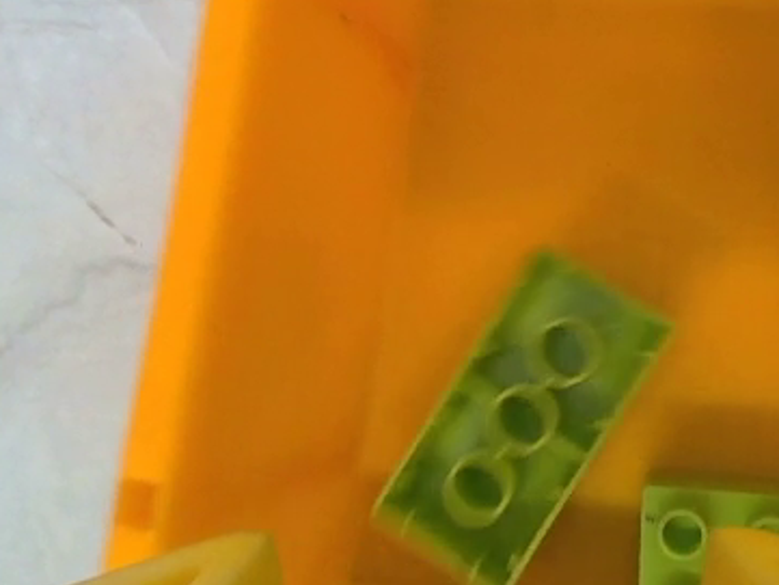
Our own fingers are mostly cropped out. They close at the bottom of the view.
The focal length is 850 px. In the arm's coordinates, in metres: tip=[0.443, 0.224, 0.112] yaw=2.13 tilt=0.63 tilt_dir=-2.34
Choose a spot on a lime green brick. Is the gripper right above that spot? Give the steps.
Lime green brick: at (501, 452)
Spot straight below the gripper: (555, 493)
Offset right in the image: about -0.010 m
Offset up in the image: about 0.008 m
Image right, in the arm's axes = (cos(yaw), sin(yaw)) = (cos(2.13), sin(2.13)) = (-0.531, 0.848)
Image up, in the arm's axes = (-sin(yaw), cos(yaw)) = (-0.848, -0.531)
Move = offset right * image right + offset up * image up = -0.010 * (-0.531, 0.848) + 0.008 * (-0.848, -0.531) = (-0.001, -0.013) m
New position = tip + move = (0.443, 0.224) + (-0.001, -0.013) = (0.442, 0.211) m
Distance to move = sqrt((-0.001)^2 + (-0.013)^2) = 0.013 m
Lined up (within 0.02 m)? 0.013 < 0.02, so yes
